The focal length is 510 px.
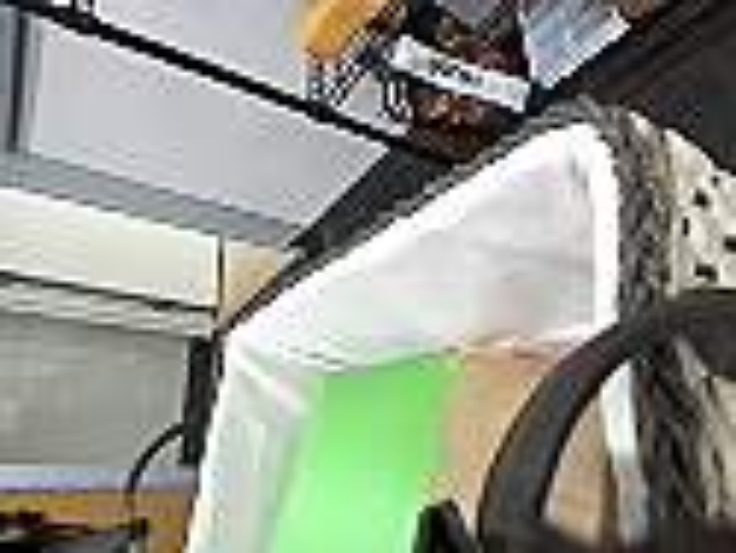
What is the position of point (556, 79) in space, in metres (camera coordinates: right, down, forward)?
(0.352, -0.367, 0.951)

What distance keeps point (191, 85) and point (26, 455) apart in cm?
230.0

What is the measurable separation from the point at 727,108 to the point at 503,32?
1.619 ft

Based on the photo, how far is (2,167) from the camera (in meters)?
1.591

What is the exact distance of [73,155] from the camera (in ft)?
5.304

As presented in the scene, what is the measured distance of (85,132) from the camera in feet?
5.020

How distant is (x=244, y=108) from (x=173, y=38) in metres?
0.278

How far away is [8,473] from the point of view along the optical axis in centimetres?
121.1

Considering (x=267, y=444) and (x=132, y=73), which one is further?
(x=132, y=73)

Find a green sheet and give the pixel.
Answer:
(362, 455)

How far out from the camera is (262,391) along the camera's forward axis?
0.454 metres

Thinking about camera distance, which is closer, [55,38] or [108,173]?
[55,38]

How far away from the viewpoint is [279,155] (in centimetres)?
168.2

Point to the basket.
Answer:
(491, 267)

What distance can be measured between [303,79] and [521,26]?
0.578 m

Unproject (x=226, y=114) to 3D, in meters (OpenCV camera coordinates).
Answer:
(-0.408, -0.469, 1.505)

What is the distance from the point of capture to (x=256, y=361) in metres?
0.460

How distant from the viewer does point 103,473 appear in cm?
131.4

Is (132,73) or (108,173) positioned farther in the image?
(108,173)
